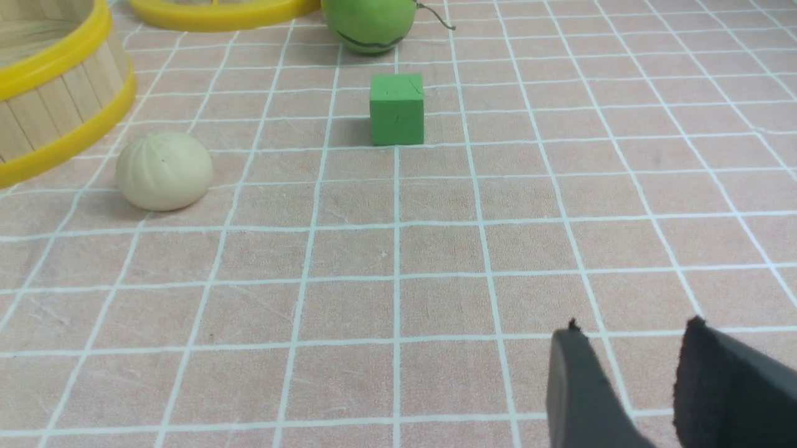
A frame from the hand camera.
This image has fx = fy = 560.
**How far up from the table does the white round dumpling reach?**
around 0.039 meters

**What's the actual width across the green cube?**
around 0.035 meters

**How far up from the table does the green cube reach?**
around 0.035 meters

